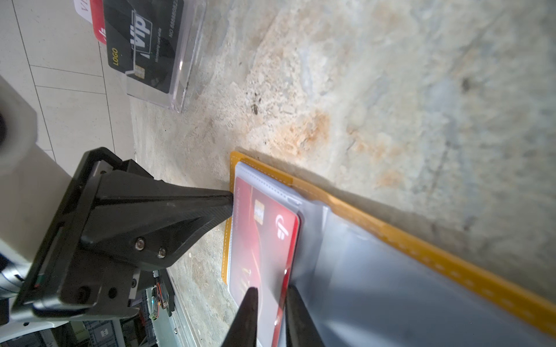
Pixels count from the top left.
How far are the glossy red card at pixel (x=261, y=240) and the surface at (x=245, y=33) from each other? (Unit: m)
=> 0.11
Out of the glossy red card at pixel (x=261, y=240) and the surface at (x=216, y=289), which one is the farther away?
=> surface at (x=216, y=289)
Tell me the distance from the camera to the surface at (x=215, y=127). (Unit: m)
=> 0.15
